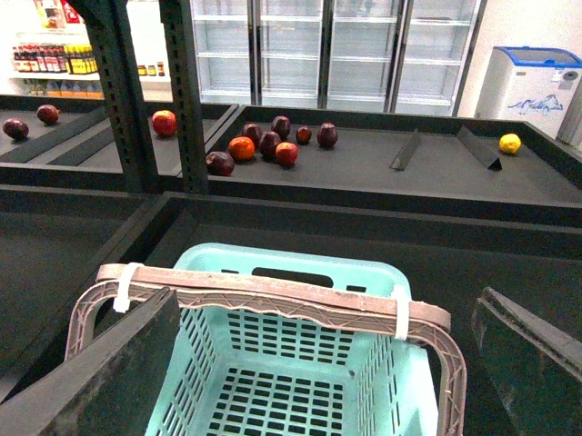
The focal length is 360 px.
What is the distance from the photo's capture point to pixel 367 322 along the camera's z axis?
0.811 feet

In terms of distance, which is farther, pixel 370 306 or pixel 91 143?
pixel 91 143

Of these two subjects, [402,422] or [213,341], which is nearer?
[402,422]

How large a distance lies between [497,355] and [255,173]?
44.50 inches

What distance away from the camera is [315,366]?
0.543m

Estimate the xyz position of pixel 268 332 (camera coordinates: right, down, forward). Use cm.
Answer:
(-3.2, 16.2, 53.3)

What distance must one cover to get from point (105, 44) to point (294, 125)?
955mm

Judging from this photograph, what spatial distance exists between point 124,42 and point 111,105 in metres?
0.135

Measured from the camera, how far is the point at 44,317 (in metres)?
0.562

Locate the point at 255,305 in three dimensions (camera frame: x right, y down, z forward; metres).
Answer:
(-0.025, 0.059, 0.258)

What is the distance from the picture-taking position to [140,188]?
0.904 m

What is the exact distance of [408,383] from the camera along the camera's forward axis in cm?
33.7

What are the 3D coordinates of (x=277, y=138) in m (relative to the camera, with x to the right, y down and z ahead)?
(-0.045, -0.296, 1.277)

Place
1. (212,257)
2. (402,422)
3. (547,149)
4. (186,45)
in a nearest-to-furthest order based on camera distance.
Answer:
1. (402,422)
2. (212,257)
3. (186,45)
4. (547,149)

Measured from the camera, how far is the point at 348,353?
524mm

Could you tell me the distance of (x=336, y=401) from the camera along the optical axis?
506mm

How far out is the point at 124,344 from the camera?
0.075 m

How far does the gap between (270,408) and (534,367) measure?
0.480 meters

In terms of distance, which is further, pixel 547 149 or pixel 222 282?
pixel 547 149

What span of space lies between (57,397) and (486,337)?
95mm

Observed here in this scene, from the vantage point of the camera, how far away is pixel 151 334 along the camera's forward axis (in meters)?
0.085

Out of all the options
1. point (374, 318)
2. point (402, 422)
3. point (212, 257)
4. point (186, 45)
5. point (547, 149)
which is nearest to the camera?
point (374, 318)

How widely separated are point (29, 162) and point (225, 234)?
0.912 meters
